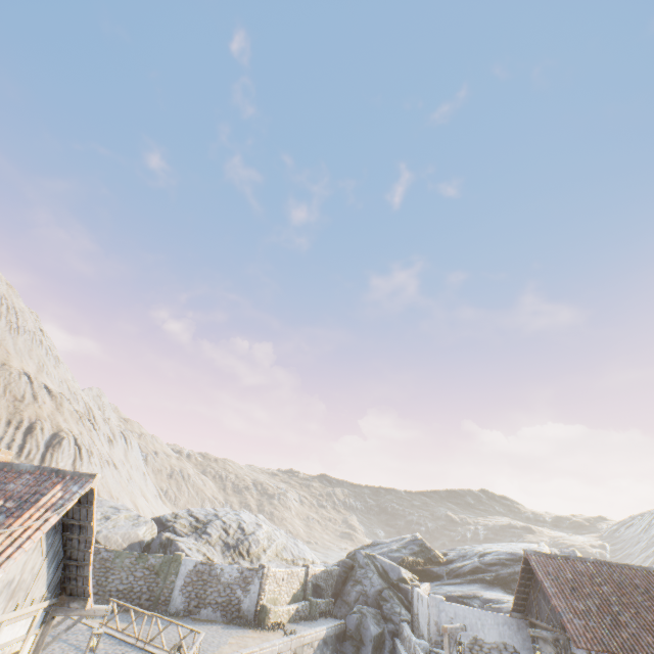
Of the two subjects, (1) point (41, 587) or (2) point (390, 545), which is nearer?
(1) point (41, 587)

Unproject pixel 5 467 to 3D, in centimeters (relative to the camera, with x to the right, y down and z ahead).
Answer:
(-804, 351, 818)

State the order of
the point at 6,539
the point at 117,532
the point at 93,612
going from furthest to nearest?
the point at 117,532
the point at 93,612
the point at 6,539

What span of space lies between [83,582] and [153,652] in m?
9.68

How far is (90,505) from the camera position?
854 cm

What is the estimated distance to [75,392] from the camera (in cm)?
7400

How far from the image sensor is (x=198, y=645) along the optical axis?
13.5 metres

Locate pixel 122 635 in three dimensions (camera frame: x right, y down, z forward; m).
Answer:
(-10.27, 15.44, 16.39)

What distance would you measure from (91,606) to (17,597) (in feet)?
8.15

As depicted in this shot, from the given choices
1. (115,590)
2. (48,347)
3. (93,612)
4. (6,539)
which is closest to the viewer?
(6,539)

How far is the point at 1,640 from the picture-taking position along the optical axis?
7.47 meters

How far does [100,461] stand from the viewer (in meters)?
53.9

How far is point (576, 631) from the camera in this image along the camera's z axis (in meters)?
13.3

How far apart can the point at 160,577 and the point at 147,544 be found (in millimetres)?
5510

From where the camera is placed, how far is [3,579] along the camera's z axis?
7.09 m

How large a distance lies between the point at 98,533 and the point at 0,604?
2146cm

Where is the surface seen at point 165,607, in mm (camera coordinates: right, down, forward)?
(-10386, 17987, 20969)

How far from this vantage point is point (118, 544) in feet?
80.3

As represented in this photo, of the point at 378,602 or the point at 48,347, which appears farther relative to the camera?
the point at 48,347

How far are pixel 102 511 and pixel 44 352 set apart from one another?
64109 mm

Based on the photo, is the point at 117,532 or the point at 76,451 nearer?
the point at 117,532

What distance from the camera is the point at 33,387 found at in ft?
183

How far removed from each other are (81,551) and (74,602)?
5.55 ft
